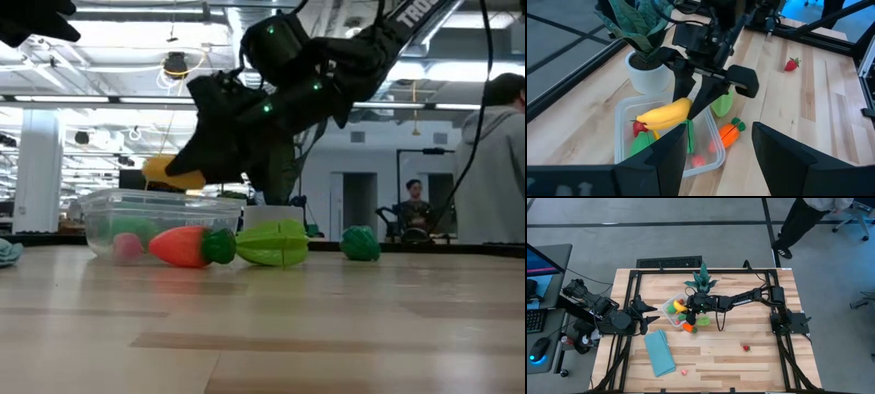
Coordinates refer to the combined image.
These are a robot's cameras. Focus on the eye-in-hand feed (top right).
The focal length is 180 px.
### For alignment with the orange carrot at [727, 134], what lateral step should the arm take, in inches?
Should be 1.5in to the right.

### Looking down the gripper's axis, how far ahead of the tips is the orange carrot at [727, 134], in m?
0.206m.

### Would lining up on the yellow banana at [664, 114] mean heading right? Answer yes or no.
No

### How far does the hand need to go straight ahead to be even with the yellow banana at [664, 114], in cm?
13.1cm.

